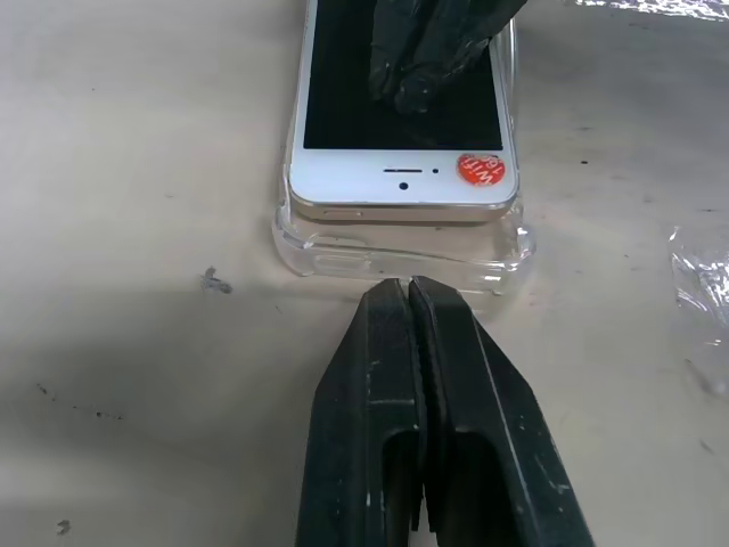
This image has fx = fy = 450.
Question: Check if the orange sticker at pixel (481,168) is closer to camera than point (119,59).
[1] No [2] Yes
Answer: 2

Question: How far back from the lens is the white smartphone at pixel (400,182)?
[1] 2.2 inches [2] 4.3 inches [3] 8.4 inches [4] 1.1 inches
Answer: 2

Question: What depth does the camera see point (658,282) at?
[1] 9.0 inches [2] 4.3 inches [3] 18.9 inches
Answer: 2

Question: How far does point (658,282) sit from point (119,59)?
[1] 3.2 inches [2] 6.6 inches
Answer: 2

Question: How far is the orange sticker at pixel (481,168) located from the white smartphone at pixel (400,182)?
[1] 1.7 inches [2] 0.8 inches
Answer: 2

